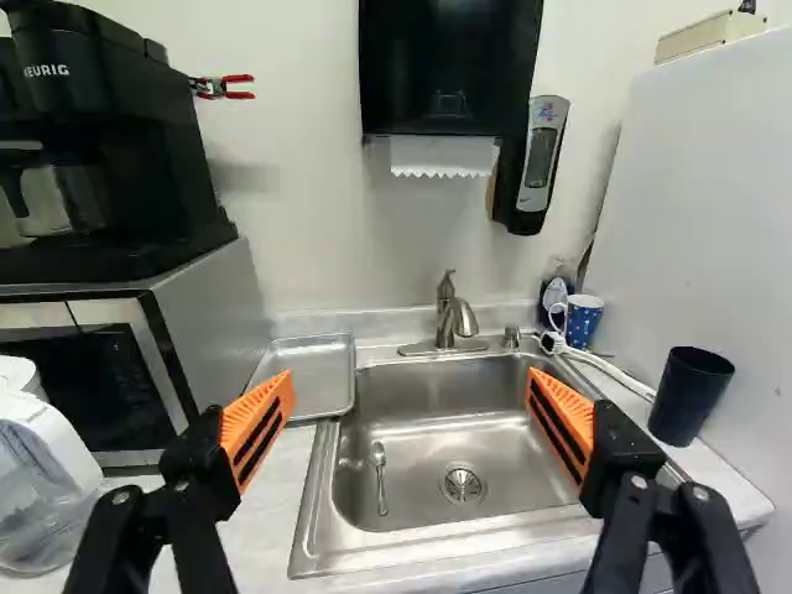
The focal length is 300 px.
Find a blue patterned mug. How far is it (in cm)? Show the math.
Position in the image: (584, 309)
Edges: (564, 336), (583, 295)
Size in pixels = sqrt((583 - 564)^2 + (336 - 295)^2) = 45 px
Actual size: about 12.3 cm
Distance = focal length * actual size / size in pixels = 300 * 12.3 / 45 = 82.0 cm
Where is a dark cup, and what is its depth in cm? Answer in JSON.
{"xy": [697, 376], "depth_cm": 46.9}
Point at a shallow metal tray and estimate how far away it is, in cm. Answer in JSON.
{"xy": [319, 361], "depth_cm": 77.7}
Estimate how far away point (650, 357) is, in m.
0.65
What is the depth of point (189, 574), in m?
0.08
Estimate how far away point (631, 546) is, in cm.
8.4
